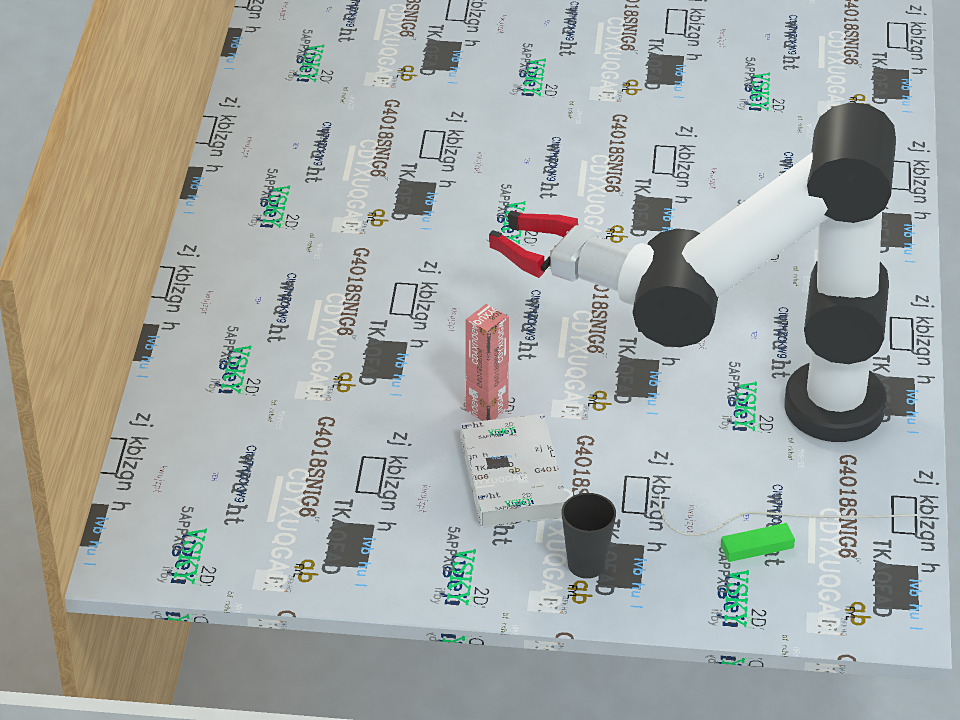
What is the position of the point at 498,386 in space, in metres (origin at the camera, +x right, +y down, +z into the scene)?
(0.026, 0.038, 3.849)

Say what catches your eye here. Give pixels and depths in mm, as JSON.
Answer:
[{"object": "cup", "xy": [588, 533], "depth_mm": 3587}, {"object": "box", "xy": [487, 363], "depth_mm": 3798}]

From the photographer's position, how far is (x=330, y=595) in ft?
11.95

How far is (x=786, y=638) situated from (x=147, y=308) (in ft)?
3.64

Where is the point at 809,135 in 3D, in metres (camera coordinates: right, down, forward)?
(0.529, -0.360, 4.360)

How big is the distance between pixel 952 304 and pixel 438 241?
1.43m

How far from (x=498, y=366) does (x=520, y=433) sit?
9.9 cm

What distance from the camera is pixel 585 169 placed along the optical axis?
429.7 cm

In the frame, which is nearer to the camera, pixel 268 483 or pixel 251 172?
pixel 268 483

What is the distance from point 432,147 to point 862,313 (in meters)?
0.92

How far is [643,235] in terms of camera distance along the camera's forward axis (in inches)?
164.59

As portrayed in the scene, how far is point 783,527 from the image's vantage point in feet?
12.16

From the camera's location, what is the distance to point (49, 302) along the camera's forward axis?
135.12 inches

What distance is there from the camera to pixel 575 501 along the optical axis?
11.934 ft

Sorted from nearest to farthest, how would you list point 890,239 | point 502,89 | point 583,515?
point 583,515, point 890,239, point 502,89

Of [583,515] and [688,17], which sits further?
[688,17]

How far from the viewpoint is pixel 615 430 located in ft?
12.70

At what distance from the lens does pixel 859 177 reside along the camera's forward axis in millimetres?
3534
